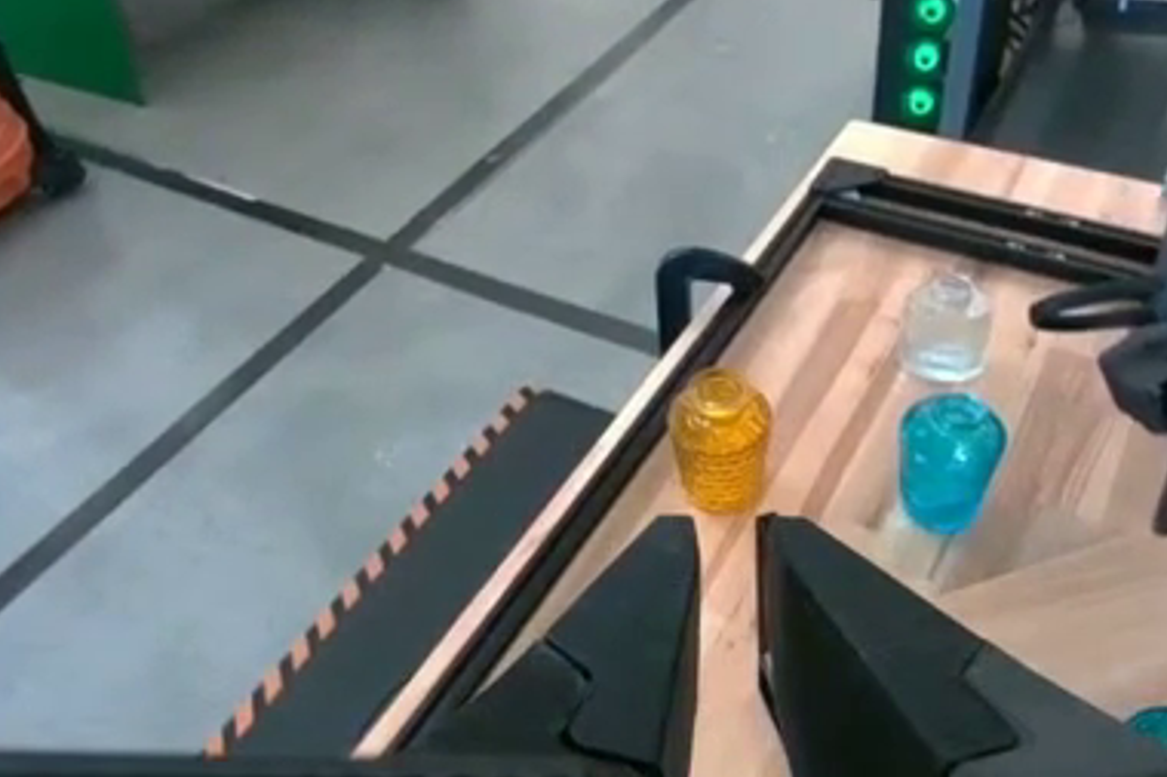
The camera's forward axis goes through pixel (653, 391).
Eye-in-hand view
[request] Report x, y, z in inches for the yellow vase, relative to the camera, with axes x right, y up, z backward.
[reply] (1.9, -0.7, -26.7)
